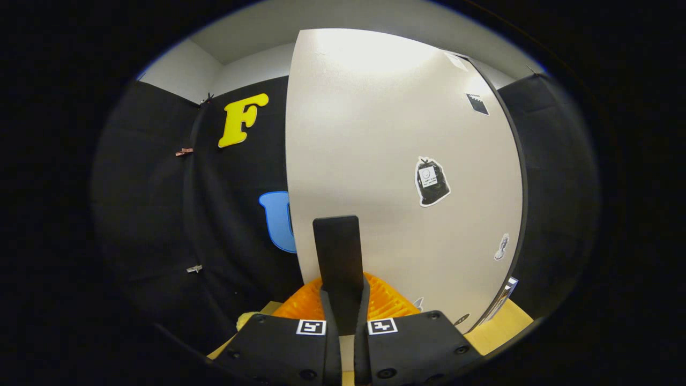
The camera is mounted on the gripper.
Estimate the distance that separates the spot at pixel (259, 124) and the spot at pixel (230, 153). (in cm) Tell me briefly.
distance from the spot at pixel (259, 124) to the spot at pixel (230, 153) is roughly 19.8cm
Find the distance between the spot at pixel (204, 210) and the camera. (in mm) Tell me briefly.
Along the camera's viewing axis, the spot at pixel (204, 210) is 618mm out.
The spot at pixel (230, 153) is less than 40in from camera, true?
yes
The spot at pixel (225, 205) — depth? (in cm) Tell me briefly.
The spot at pixel (225, 205) sits 63.8cm from the camera.
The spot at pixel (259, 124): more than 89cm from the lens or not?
no
